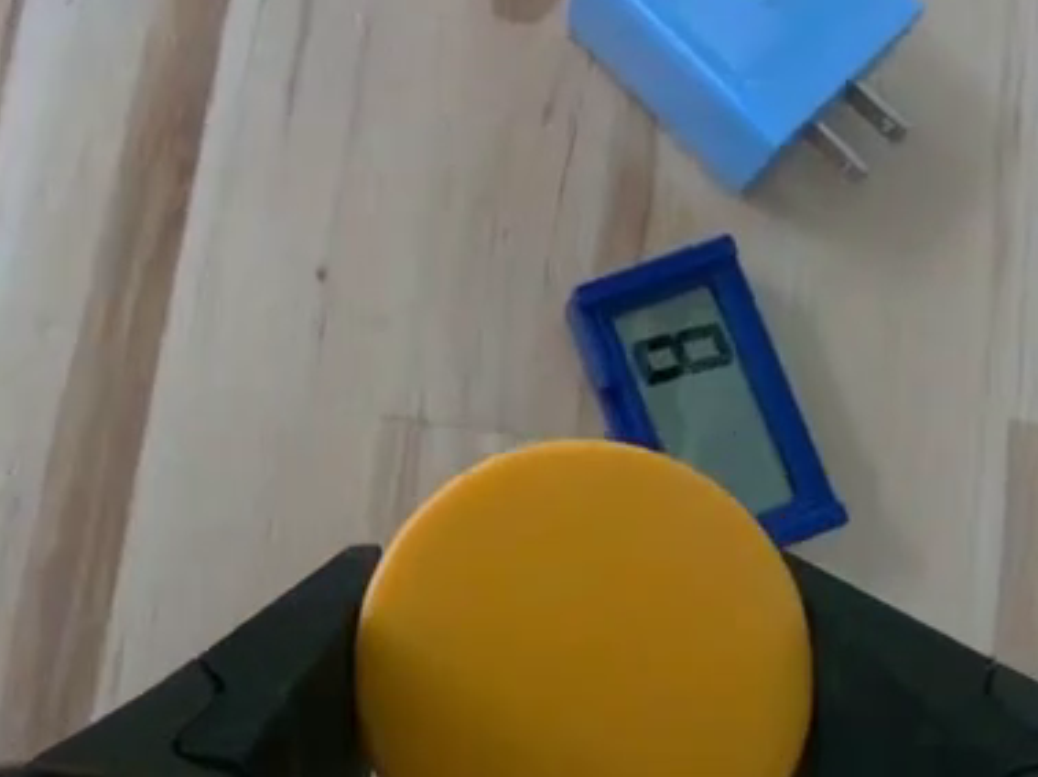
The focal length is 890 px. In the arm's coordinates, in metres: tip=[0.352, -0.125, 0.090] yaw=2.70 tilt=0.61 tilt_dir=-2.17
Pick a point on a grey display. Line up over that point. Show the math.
Grey display: at (709, 385)
Going straight down, the gripper lands at: (559, 605)
Gap right in the image ≈ 0.042 m
Gap up in the image ≈ 0.049 m
Image right, in the arm's axes = (cos(yaw), sin(yaw)) = (cos(2.70), sin(2.70)) = (-0.904, 0.427)
Image up, in the arm's axes = (-sin(yaw), cos(yaw)) = (-0.427, -0.904)
Move = gap right × image right + gap up × image up = 0.042 × (-0.904, 0.427) + 0.049 × (-0.427, -0.904) = (-0.059, -0.026) m
New position = tip + move = (0.352, -0.125) + (-0.059, -0.026) = (0.293, -0.151) m
Length of the move = √((-0.059)² + (-0.026)²) = 0.064 m
Lined up already (within 0.02 m)? 0.064 ≥ 0.02, so no
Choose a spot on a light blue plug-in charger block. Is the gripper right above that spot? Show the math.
Light blue plug-in charger block: at (748, 48)
Going straight down, the gripper lands at: (559, 605)
Gap right in the image ≈ 0.046 m
Gap up in the image ≈ 0.110 m
Image right, in the arm's axes = (cos(yaw), sin(yaw)) = (cos(2.70), sin(2.70)) = (-0.904, 0.427)
Image up, in the arm's axes = (-sin(yaw), cos(yaw)) = (-0.427, -0.904)
Move = gap right × image right + gap up × image up = 0.046 × (-0.904, 0.427) + 0.110 × (-0.427, -0.904) = (-0.089, -0.080) m
New position = tip + move = (0.352, -0.125) + (-0.089, -0.080) = (0.263, -0.205) m
Length of the move = √((-0.089)² + (-0.080)²) = 0.120 m
Lined up (within 0.02 m)? 0.120 ≥ 0.02, so no
